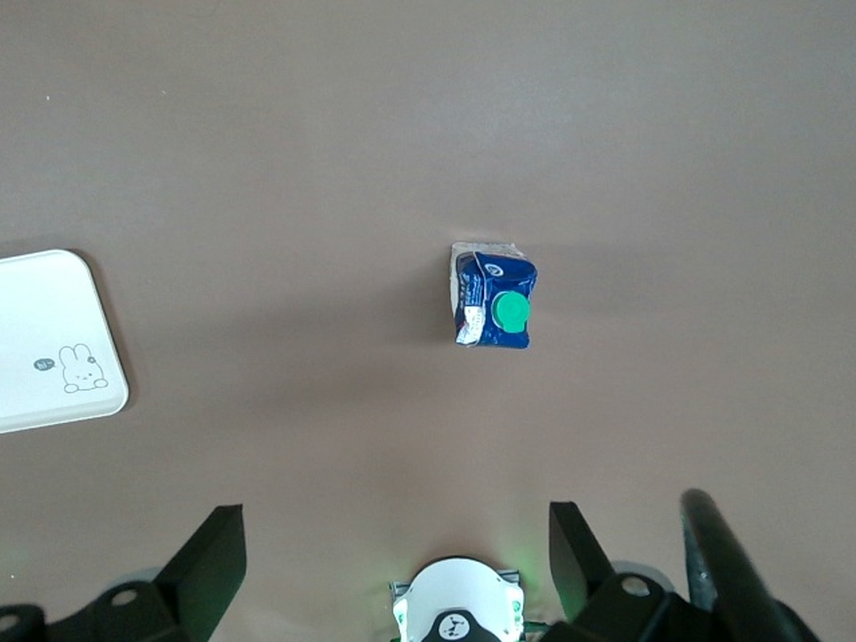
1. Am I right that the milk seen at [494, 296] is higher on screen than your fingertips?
Yes.
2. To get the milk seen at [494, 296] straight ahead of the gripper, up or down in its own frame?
It's up in the gripper's frame.
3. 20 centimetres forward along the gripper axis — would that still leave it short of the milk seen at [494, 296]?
Yes
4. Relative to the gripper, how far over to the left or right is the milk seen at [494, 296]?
It comes to 6.7 centimetres right.
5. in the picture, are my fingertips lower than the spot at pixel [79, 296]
Yes.
